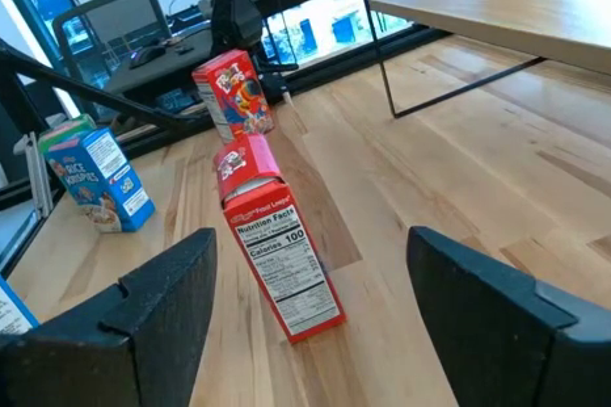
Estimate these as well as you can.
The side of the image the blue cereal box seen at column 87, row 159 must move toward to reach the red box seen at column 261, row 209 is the right.
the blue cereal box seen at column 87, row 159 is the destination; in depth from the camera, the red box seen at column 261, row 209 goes farther
